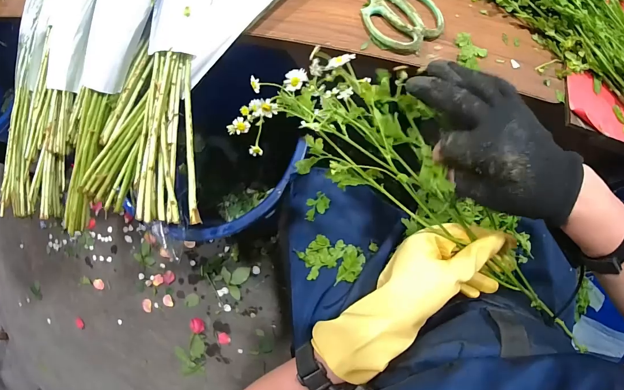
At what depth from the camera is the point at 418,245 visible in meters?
0.31

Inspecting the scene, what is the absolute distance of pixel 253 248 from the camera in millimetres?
1100

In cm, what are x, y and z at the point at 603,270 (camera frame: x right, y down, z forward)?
(25.4, 7.9, 23.0)

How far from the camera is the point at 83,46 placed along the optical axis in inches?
14.48

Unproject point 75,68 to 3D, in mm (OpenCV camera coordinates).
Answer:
(-322, -156, 377)

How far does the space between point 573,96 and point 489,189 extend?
24.0 cm

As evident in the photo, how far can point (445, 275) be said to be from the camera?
0.29 metres

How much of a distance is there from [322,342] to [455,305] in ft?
0.52

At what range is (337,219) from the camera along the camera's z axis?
522 millimetres

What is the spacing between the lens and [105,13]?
322 millimetres

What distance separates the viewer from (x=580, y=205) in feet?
0.71

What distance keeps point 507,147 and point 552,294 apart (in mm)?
321

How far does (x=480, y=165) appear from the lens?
246 mm

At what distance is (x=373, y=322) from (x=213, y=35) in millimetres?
350

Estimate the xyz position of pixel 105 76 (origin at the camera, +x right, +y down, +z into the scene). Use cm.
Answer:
(-23.7, -12.5, 33.7)

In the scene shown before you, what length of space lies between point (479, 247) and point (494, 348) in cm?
9.8

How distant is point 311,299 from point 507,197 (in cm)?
31.0

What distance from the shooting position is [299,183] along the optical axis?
0.57 m
